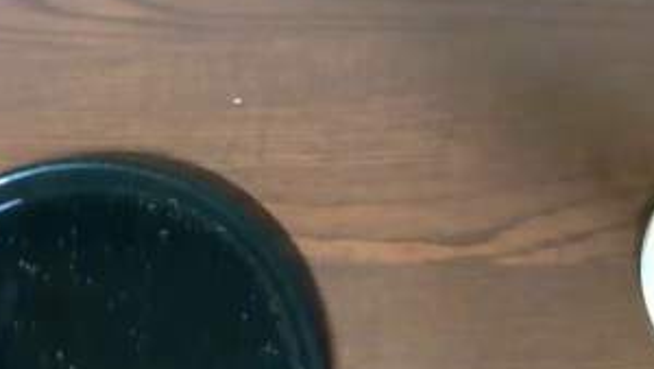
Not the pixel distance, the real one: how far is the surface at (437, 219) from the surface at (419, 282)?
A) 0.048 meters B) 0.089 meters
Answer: A
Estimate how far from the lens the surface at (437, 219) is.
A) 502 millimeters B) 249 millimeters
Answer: A
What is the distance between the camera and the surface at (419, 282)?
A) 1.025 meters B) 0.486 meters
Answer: B
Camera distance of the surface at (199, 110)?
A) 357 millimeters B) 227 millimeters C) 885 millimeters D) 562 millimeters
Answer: D
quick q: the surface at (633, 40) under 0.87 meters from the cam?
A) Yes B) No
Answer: A
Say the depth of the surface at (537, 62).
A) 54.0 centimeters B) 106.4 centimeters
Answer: A
